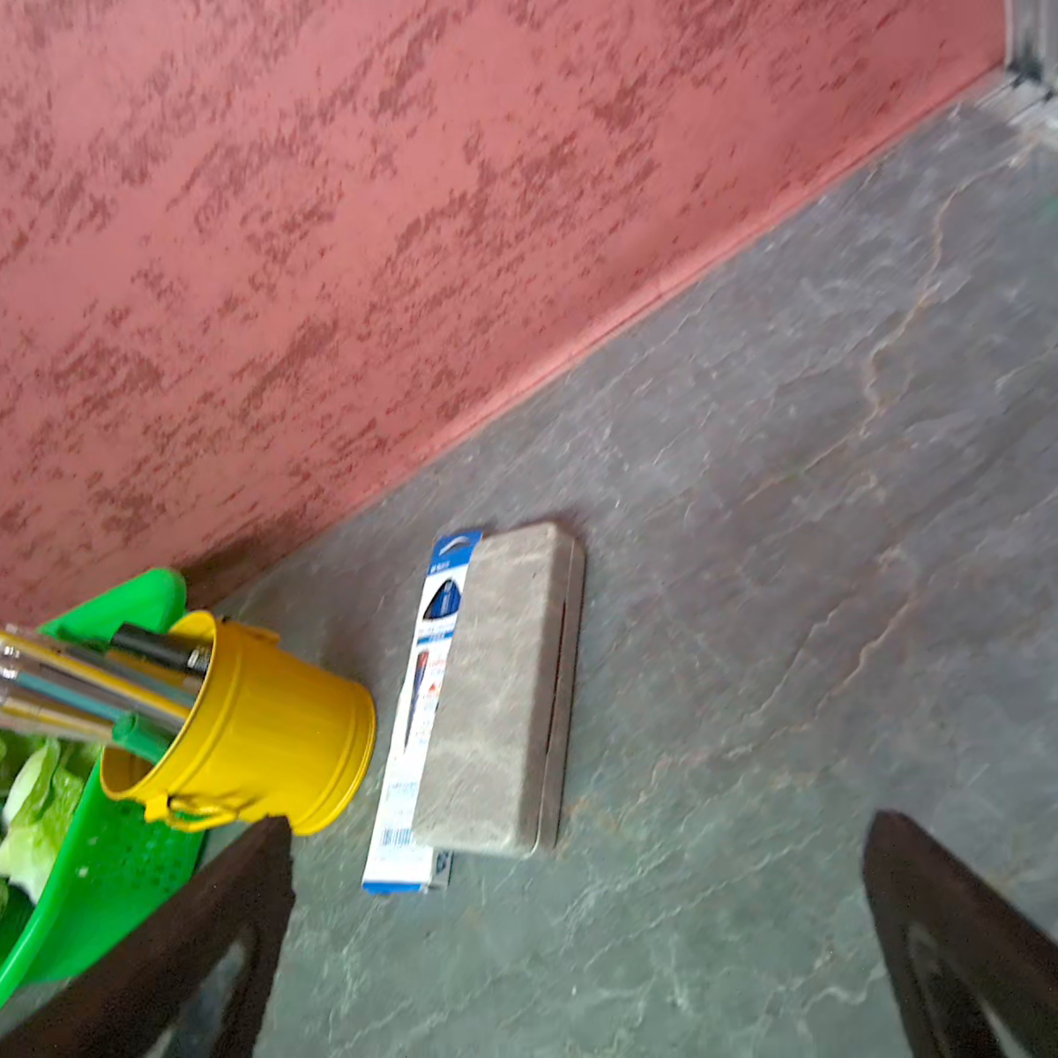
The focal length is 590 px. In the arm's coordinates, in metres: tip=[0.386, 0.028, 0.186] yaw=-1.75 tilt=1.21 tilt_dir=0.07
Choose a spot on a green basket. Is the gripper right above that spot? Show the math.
Green basket: at (130, 861)
Where the gripper would land: (843, 950)
Offset right in the picture ≈ -0.404 m
Offset up in the picture ≈ 0.055 m
Picture right, in the arm's axes = (cos(yaw), sin(yaw)) = (cos(-1.75), sin(-1.75)) = (-0.178, -0.984)
Picture up, in the arm's axes = (-sin(yaw), cos(yaw)) = (0.984, -0.178)
Move = offset right × picture right + offset up × picture up = -0.404 × (-0.178, -0.984) + 0.055 × (0.984, -0.178) = (0.126, 0.388) m
Target = tip + move = (0.386, 0.028) + (0.126, 0.388) = (0.512, 0.416) m
Length of the move = √(0.126² + 0.388²) = 0.408 m
Lined up (within 0.02 m)? 0.408 ≥ 0.02, so no
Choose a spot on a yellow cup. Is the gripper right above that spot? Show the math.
Yellow cup: at (271, 751)
Where the gripper would land: (843, 950)
Offset right in the picture ≈ -0.265 m
Offset up in the picture ≈ 0.091 m
Picture right, in the arm's axes = (cos(yaw), sin(yaw)) = (cos(-1.75), sin(-1.75)) = (-0.178, -0.984)
Picture up, in the arm's axes = (-sin(yaw), cos(yaw)) = (0.984, -0.178)
Move = offset right × picture right + offset up × picture up = -0.265 × (-0.178, -0.984) + 0.091 × (0.984, -0.178) = (0.137, 0.245) m
Target = tip + move = (0.386, 0.028) + (0.137, 0.245) = (0.523, 0.273) m
Length of the move = √(0.137² + 0.245²) = 0.281 m
Lined up (within 0.02 m)? 0.281 ≥ 0.02, so no
